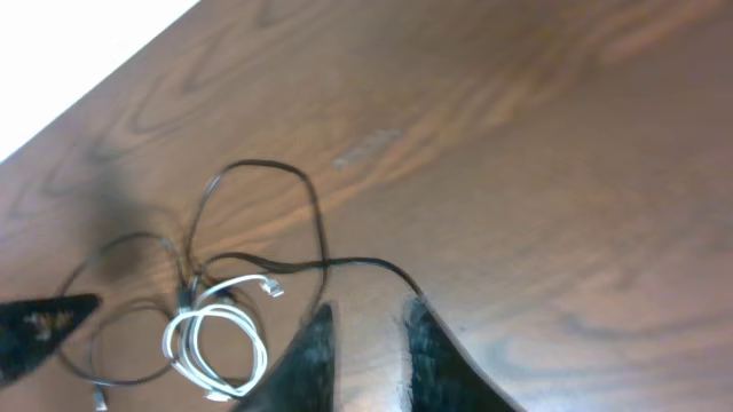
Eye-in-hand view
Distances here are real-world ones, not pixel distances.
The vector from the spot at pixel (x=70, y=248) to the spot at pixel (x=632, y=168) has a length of 0.720 m.
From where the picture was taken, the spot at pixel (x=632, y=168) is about 0.316 m away.
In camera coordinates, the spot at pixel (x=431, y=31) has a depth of 0.388 m.
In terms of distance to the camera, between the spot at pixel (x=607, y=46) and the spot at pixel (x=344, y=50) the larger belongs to the spot at pixel (x=344, y=50).
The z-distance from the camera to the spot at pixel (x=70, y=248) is 0.554 m.
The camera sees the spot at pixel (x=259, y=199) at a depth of 0.444 m.
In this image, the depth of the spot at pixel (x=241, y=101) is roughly 0.466 m.
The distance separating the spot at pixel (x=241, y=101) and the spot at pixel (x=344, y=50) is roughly 0.146 m.
